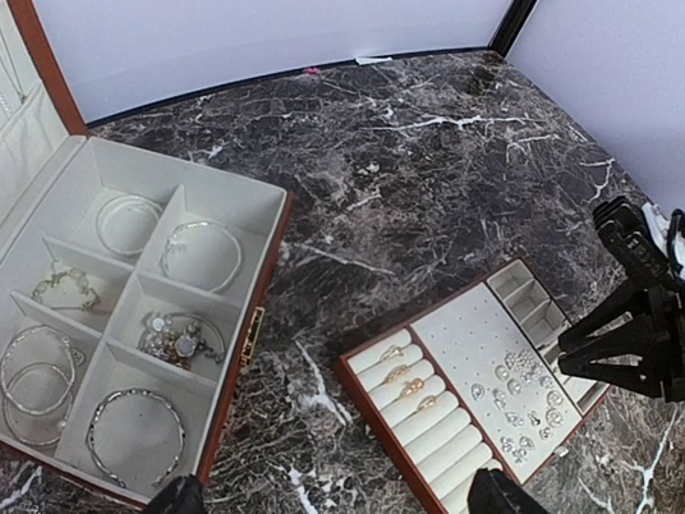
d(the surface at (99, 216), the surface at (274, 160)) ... 17.3 cm
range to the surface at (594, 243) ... 47.8 cm
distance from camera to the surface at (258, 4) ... 42.7 cm
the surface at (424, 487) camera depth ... 25.5 cm
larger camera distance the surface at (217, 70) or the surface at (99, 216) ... the surface at (217, 70)
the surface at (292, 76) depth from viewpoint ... 50.4 cm
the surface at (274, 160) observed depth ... 41.3 cm
